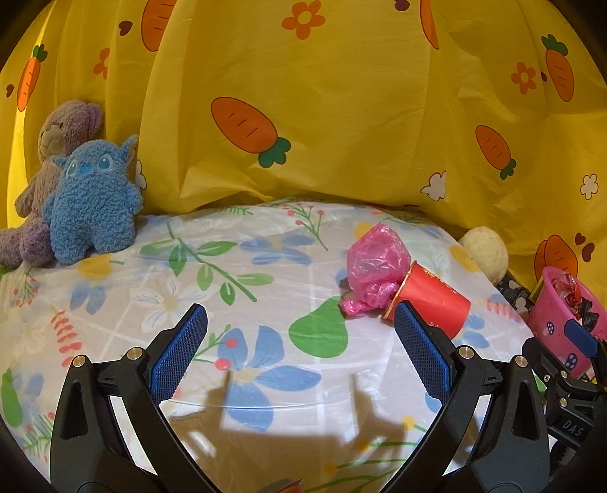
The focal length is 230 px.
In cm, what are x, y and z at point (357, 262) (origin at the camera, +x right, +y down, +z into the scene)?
(5.7, 2.0, 22.3)

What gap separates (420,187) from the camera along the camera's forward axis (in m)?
0.36

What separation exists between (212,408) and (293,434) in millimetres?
66

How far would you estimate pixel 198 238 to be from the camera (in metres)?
0.32

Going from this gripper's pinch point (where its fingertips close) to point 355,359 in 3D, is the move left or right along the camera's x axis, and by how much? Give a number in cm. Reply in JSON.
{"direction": "right", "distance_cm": 5.2}

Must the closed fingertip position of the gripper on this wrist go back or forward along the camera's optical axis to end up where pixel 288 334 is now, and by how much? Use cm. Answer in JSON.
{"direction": "forward", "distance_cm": 8.4}

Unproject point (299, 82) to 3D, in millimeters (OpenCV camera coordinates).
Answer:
(-1, -258, 310)

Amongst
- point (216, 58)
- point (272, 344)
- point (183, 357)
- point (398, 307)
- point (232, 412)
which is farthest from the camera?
point (216, 58)

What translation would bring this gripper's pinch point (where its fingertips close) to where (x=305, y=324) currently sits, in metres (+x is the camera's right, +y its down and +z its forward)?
(0.005, 0.050, 0.095)

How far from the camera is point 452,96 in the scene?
323 millimetres

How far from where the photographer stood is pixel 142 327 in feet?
0.62

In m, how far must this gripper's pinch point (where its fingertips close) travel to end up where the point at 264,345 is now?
0.10

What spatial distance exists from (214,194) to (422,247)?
0.36 metres

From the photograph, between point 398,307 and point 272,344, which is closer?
point 398,307

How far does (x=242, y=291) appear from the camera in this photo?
10.14 inches

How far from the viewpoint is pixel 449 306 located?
0.19 meters

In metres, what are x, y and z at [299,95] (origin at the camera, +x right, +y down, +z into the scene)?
(-0.001, -0.238, 0.323)

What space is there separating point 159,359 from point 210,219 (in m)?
0.32

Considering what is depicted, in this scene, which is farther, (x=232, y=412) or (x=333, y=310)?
(x=333, y=310)

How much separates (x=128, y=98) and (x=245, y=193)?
0.982 ft

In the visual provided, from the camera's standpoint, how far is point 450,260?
0.32 meters

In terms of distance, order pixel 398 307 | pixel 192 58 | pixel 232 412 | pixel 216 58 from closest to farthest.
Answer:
pixel 398 307, pixel 232 412, pixel 192 58, pixel 216 58

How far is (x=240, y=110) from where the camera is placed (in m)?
0.34

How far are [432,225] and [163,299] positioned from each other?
47.9 centimetres

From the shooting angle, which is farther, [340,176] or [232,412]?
[340,176]

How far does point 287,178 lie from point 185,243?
21.3 centimetres

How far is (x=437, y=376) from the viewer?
2.47 inches
